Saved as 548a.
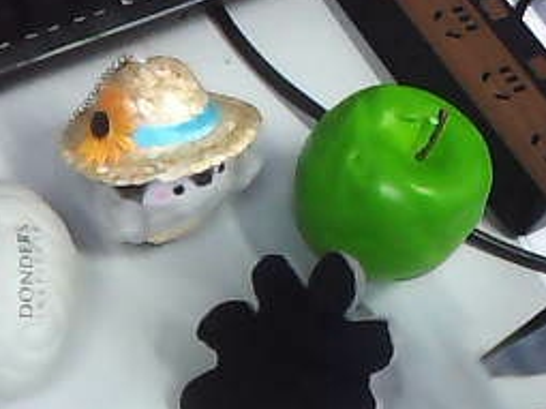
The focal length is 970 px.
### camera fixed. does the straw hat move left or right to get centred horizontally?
right

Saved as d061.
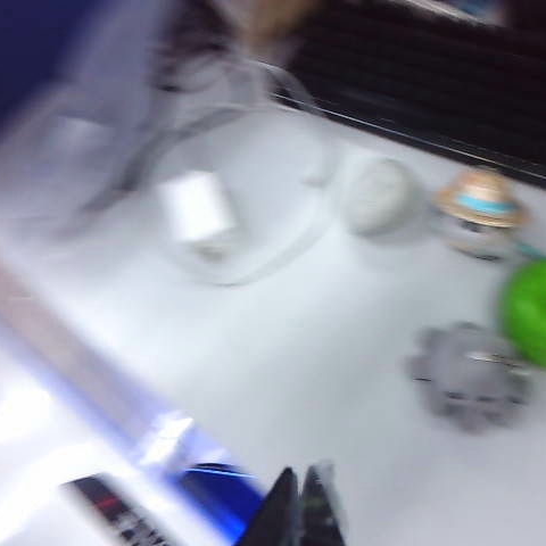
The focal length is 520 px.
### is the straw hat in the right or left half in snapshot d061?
right

